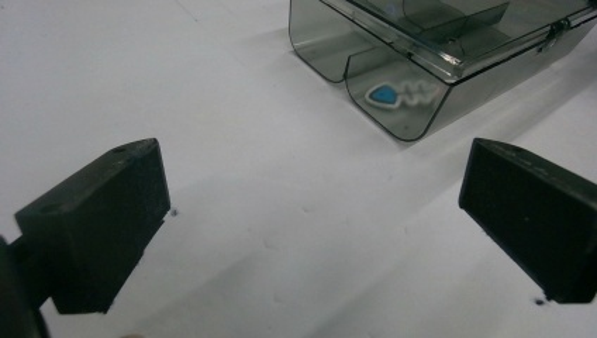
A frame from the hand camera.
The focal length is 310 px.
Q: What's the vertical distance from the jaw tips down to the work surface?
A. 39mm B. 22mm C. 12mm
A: A
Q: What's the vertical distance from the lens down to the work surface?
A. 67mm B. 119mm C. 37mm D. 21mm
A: B
